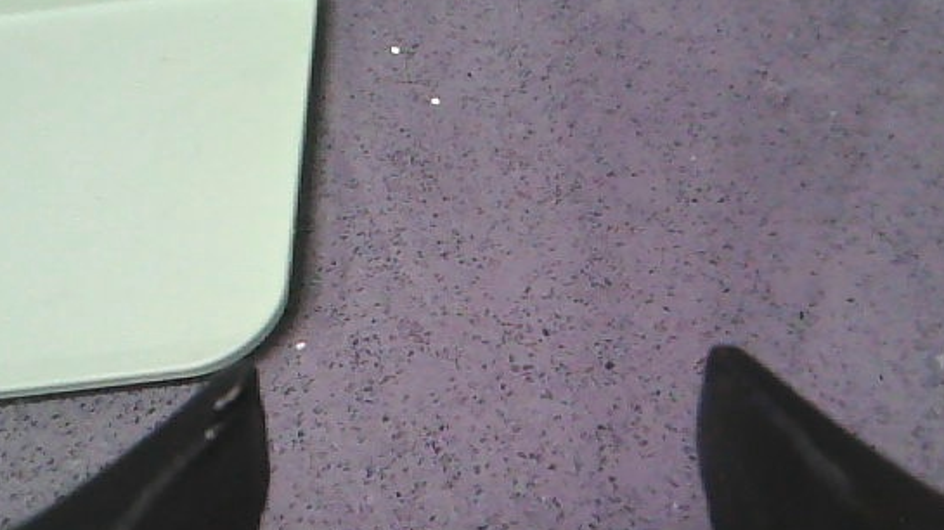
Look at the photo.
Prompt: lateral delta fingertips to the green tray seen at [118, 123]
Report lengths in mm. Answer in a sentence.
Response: With respect to the gripper tips, the lateral displacement of the green tray seen at [118, 123] is 184 mm to the left.

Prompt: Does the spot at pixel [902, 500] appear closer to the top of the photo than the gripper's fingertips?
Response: No.

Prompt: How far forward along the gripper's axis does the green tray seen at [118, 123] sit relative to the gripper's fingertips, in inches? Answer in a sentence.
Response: Looking down the gripper's axis, the fingertips are behind the green tray seen at [118, 123] by 12 in.

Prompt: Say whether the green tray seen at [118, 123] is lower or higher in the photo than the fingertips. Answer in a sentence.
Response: In the photo, the green tray seen at [118, 123] appears higher than the fingertips.

